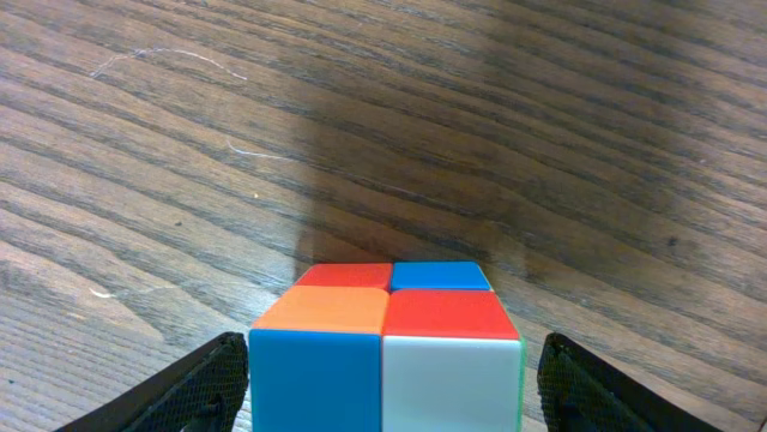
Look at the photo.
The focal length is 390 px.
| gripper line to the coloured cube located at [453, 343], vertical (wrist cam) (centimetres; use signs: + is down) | -2.1 |
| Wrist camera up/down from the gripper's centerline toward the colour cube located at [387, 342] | up |
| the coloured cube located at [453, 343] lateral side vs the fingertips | right |
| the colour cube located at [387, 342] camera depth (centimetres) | 7.0 |
